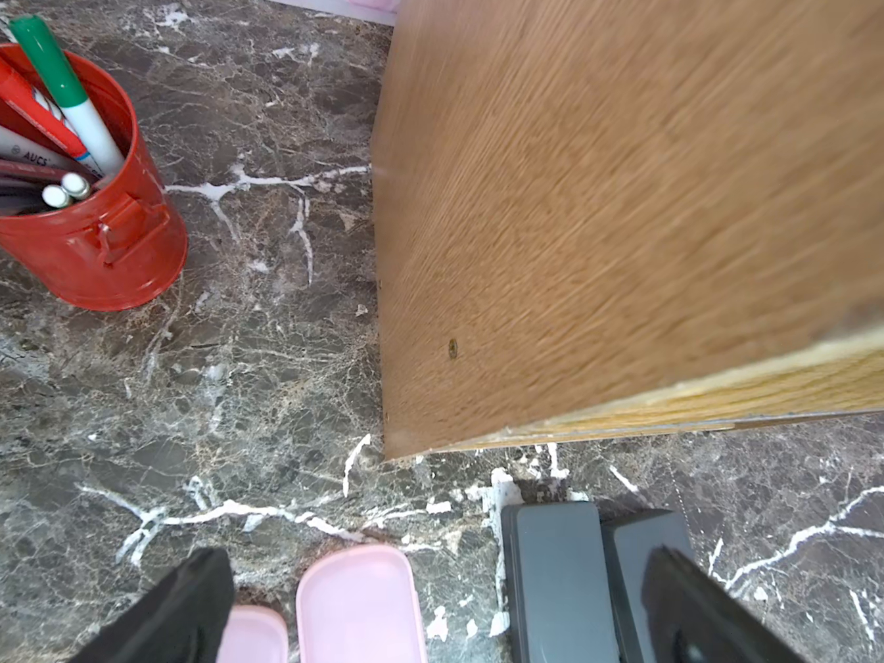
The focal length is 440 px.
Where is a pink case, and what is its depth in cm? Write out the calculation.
Location: (360, 622)
Endpoints: (300, 639), (423, 628)
Size in the image = √((423 − 300)² + (639 − 628)²) = 123 px
True size ≈ 7.5 cm
Depth = focal length × true size ÷ size in the image = 440 × 7.5 ÷ 123 = 26.8 cm
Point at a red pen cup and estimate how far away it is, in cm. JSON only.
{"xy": [106, 250], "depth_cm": 23.2}
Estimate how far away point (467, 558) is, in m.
0.316
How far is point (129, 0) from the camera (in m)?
0.373
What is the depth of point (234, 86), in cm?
37.6
